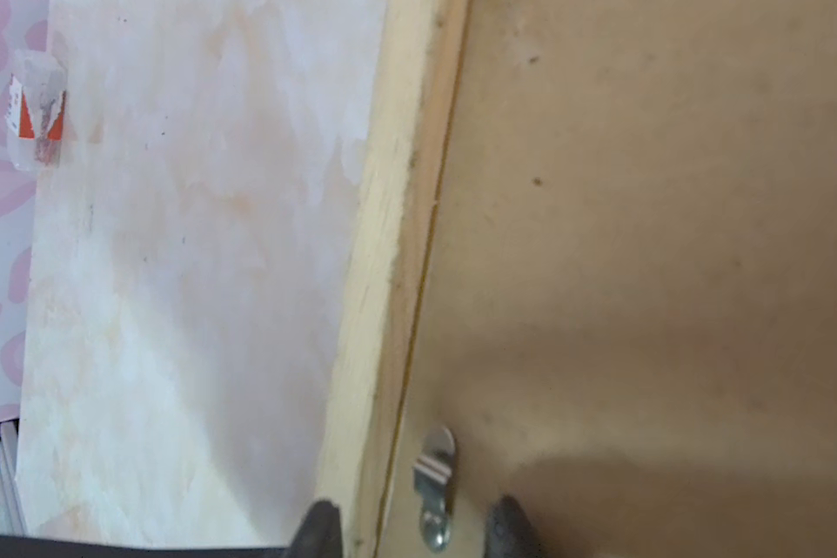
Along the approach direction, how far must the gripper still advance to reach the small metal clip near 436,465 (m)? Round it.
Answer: Still 0.02 m.
